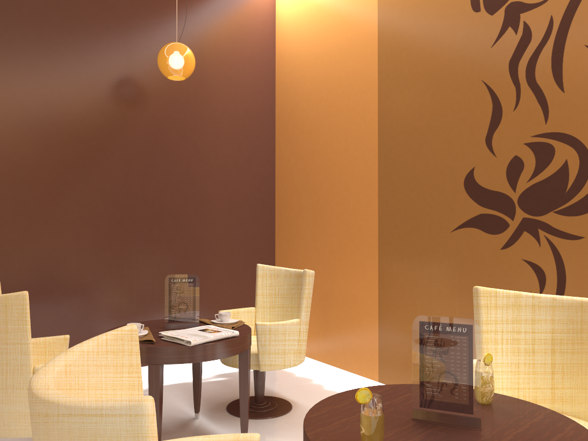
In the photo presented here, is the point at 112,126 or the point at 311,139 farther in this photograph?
the point at 311,139

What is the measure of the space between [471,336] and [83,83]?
3.75 metres

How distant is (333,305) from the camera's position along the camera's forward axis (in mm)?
4484

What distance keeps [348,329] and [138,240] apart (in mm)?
1962

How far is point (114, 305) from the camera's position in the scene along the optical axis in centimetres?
432

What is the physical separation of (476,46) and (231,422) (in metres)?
2.95

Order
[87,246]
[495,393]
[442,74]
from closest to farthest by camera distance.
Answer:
1. [495,393]
2. [442,74]
3. [87,246]

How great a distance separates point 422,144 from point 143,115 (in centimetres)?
242

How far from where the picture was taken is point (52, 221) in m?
4.02

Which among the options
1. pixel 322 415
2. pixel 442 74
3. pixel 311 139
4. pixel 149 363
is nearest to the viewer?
pixel 322 415

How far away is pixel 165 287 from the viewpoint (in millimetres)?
3159

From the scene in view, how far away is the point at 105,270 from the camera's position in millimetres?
4280

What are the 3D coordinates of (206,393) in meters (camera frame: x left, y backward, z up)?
(0.69, -4.04, -1.36)

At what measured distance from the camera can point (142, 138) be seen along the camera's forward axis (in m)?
4.50

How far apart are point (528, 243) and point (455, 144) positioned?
83 centimetres

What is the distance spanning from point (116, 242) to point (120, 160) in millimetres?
695

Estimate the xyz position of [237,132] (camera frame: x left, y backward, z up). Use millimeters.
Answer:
(554, -5061, 862)

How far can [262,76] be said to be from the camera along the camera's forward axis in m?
5.23

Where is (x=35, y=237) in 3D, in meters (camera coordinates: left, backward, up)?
(1.98, -3.93, -0.13)

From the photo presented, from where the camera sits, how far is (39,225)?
395cm

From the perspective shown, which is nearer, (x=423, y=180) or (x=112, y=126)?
(x=423, y=180)

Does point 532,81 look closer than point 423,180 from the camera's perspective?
Yes

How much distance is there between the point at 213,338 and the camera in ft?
9.16
